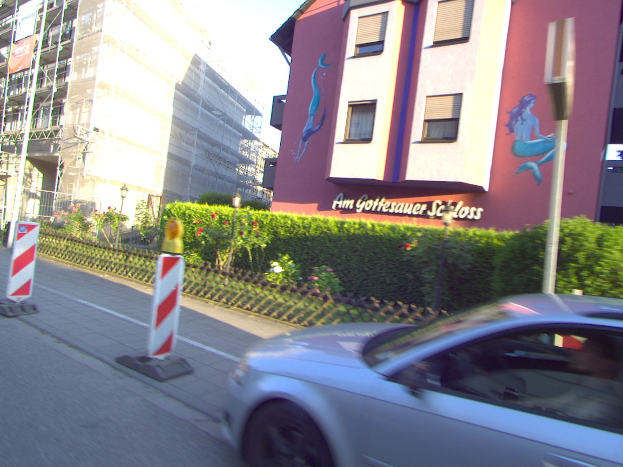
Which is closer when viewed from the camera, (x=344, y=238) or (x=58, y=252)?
(x=344, y=238)

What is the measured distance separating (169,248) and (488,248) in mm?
10537

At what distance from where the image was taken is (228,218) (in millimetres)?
12153

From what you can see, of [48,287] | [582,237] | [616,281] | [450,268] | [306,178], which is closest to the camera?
[616,281]

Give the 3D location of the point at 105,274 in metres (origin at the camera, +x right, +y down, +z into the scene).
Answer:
(-5.22, 1.01, 10.08)

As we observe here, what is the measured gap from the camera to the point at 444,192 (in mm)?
12107

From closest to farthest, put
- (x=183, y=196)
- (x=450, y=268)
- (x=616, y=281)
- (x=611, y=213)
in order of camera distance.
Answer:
(x=616, y=281), (x=450, y=268), (x=611, y=213), (x=183, y=196)

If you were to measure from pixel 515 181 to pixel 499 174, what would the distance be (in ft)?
1.66

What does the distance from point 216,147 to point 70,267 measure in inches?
712

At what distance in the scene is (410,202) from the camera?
12709 millimetres

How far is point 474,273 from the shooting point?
7.93m

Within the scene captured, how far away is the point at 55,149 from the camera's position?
21829 mm

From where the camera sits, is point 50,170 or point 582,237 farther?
point 50,170

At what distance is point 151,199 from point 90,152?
3982 millimetres

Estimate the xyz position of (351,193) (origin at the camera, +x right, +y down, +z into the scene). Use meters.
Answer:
(1.47, -1.41, 13.90)

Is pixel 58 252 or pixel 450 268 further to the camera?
pixel 58 252

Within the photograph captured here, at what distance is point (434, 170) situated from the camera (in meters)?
11.0

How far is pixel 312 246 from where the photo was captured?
1018 centimetres

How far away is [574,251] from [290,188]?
11244 mm

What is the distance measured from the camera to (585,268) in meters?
5.29

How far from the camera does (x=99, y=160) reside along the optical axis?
754 inches

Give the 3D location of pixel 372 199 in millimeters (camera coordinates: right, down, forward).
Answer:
(2155, -1164, 13447)

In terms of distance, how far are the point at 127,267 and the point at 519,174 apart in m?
10.9
